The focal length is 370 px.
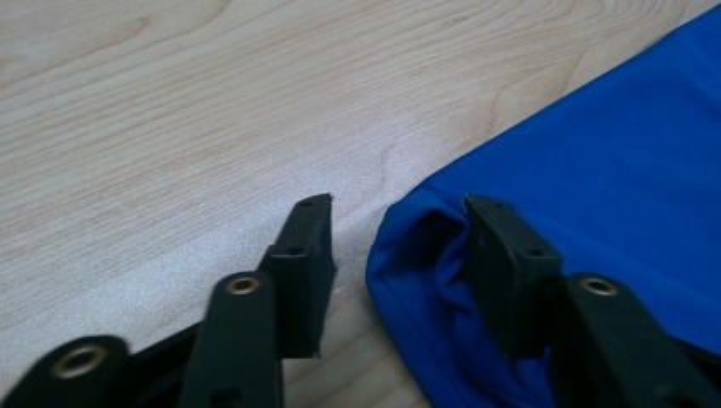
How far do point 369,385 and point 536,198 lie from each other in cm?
7.2

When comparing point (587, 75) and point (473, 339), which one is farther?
point (587, 75)

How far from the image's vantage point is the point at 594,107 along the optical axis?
0.449 feet

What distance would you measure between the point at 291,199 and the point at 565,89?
12.2 centimetres

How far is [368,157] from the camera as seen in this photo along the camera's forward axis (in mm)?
127

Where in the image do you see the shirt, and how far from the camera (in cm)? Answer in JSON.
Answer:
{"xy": [596, 170], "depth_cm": 12.1}

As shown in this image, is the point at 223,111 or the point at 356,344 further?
the point at 223,111

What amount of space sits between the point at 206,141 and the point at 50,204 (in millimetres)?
48

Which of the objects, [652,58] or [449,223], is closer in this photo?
[449,223]

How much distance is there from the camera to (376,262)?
0.091 m

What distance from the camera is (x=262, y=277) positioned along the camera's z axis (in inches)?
2.75

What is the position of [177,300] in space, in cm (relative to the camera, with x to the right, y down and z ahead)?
(-5.0, 2.6, 10.0)

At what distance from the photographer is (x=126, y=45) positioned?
5.34 inches

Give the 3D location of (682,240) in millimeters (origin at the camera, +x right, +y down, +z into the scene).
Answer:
(97, 11, 110)

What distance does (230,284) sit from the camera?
6.8 centimetres

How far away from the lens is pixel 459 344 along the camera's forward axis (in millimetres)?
85

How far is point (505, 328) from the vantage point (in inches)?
2.76

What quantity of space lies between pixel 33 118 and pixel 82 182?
3.1 centimetres
